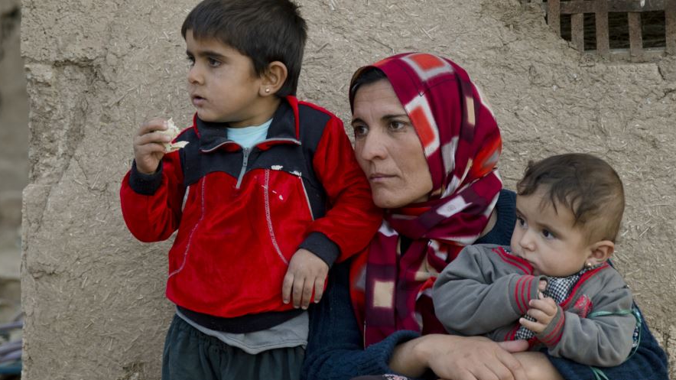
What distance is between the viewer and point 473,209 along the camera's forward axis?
7.97ft

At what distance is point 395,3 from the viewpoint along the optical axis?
300cm

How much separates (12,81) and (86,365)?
830cm

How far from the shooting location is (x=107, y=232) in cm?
299

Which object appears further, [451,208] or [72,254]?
[72,254]

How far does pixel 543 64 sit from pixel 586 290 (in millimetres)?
1098

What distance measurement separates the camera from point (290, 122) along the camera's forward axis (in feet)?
7.95

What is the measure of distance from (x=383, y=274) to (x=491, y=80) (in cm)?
90

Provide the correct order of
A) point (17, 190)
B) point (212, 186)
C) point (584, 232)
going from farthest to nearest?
point (17, 190), point (212, 186), point (584, 232)

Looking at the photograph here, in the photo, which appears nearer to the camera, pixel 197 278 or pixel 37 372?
pixel 197 278

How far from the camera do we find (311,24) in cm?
302

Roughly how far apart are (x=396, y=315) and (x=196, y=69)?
896 millimetres

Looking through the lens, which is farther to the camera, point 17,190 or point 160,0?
point 17,190

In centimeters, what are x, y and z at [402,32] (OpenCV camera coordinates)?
(23, -56, 299)

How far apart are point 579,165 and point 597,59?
1.04 metres

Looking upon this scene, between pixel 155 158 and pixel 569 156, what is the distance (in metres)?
1.09

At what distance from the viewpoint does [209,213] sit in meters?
2.39

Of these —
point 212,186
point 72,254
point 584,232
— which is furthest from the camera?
point 72,254

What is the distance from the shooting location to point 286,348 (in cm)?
242

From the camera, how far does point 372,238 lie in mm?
2537

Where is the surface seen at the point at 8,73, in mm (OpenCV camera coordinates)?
(-4090, -1450, 10406)

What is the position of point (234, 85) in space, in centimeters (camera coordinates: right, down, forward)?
(-29, -29, 232)

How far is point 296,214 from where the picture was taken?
2.41m
